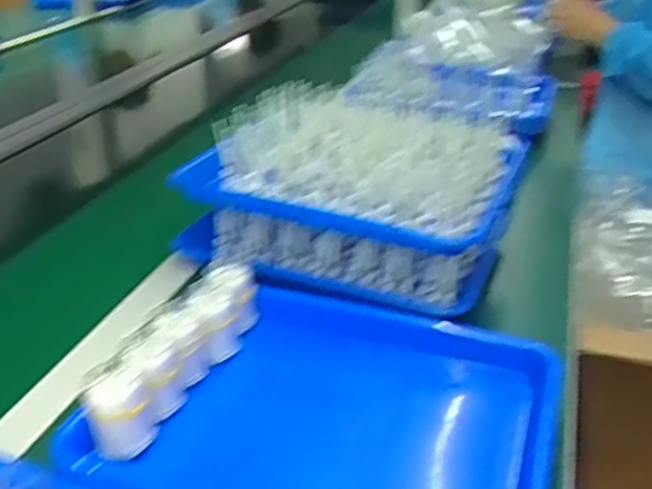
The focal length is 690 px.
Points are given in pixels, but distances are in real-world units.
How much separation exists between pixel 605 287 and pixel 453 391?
592 millimetres

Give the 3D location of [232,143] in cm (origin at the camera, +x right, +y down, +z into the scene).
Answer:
(-10.3, -11.1, 75.7)

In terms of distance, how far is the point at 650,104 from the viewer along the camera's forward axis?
1363 mm

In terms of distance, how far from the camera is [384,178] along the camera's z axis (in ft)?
2.311

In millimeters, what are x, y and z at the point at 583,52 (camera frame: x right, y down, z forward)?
(530, -395, 1435)

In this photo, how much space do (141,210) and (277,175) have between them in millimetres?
381

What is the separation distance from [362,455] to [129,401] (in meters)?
0.185

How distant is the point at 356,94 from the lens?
1.285 metres

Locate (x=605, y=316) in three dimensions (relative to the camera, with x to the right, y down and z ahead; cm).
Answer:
(43.3, 11.2, 107.5)

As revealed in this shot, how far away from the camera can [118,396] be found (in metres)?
0.482

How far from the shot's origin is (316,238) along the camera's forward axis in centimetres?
71.5

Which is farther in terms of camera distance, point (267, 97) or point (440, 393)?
point (267, 97)

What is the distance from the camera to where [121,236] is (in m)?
1.037

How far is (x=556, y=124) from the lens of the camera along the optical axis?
3.844 feet

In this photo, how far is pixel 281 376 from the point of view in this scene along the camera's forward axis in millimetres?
589

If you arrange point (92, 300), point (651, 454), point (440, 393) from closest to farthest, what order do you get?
1. point (440, 393)
2. point (92, 300)
3. point (651, 454)

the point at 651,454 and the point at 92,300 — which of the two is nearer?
the point at 92,300

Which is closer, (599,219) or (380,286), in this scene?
(380,286)

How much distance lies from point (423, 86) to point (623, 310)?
0.472 m

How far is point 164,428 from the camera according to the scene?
0.522 meters

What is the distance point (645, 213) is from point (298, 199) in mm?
659

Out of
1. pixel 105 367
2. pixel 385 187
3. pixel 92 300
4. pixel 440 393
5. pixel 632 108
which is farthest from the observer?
pixel 632 108

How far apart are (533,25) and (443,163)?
2.977ft
